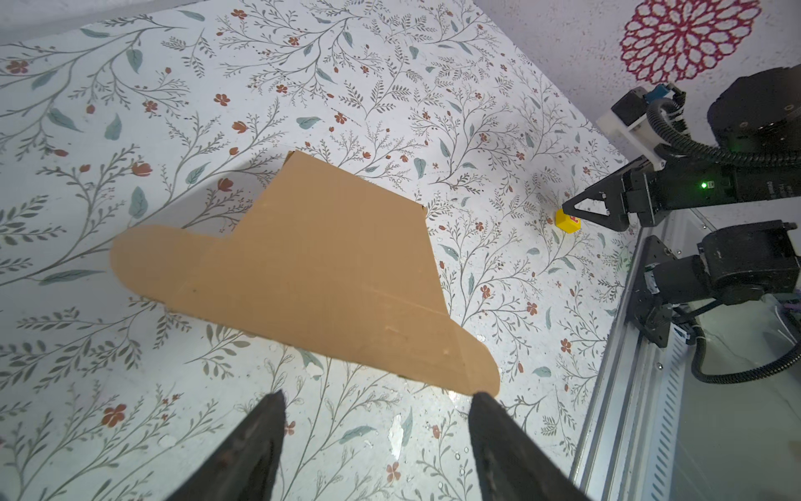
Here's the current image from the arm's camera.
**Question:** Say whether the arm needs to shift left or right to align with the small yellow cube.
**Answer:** right

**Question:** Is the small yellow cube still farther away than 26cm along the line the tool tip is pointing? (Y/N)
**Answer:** Y

